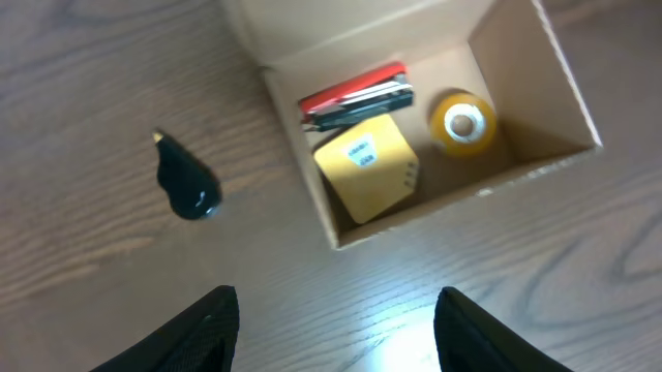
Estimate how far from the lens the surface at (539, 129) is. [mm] 272 mm
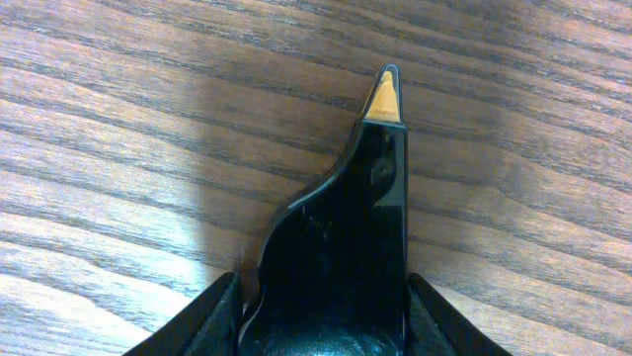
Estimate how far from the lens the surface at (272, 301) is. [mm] 79 mm
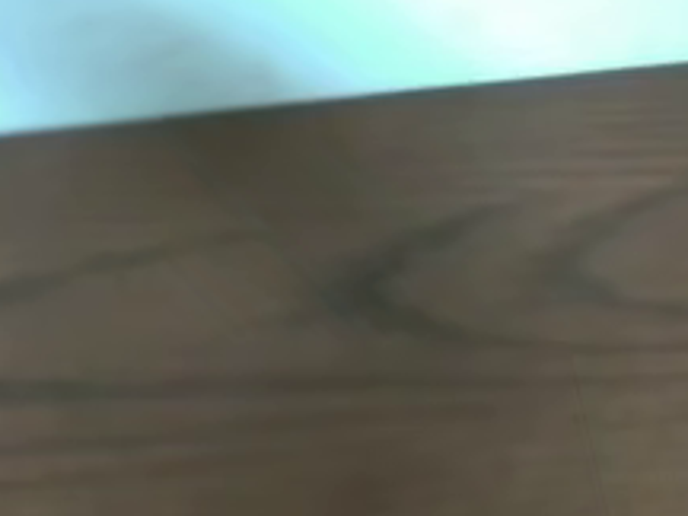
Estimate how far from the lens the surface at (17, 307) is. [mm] 451 mm
